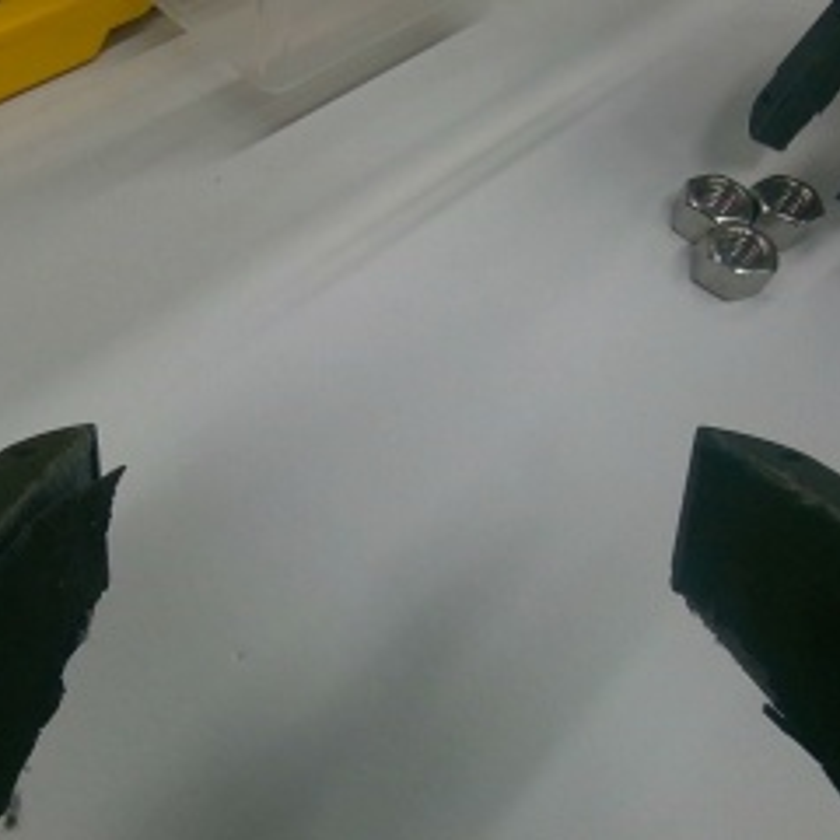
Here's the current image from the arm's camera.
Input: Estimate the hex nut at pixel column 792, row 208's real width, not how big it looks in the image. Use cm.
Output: ~2.1 cm
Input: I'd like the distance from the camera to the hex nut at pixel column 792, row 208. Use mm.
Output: ~241 mm
